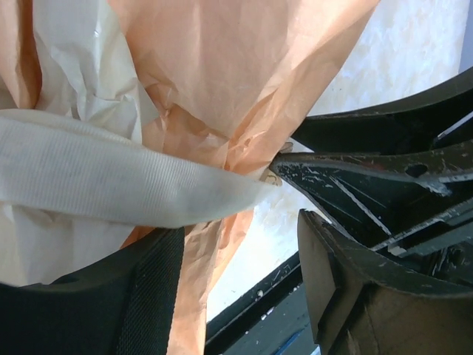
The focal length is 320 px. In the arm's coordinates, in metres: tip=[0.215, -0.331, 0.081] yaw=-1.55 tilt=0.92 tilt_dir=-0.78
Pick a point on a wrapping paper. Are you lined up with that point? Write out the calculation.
Wrapping paper: at (238, 61)
Where the gripper would land if lowered vertically: (242, 218)
Gap right in the image: about -0.017 m
Gap up in the image: about 0.068 m
Image right, in the arm's axes = (cos(yaw), sin(yaw)) = (cos(-1.55), sin(-1.55)) = (0.021, -1.000)
Image up, in the arm's axes = (-sin(yaw), cos(yaw)) = (1.000, 0.021)
Move = gap right * image right + gap up * image up = -0.017 * (0.021, -1.000) + 0.068 * (1.000, 0.021) = (0.068, 0.018) m
Goal = tip + move = (0.215, -0.331) + (0.068, 0.018) = (0.283, -0.313) m
Length of the move = sqrt(0.068^2 + 0.018^2) = 0.070 m
Lined up (within 0.02 m)? 0.070 >= 0.02, so no
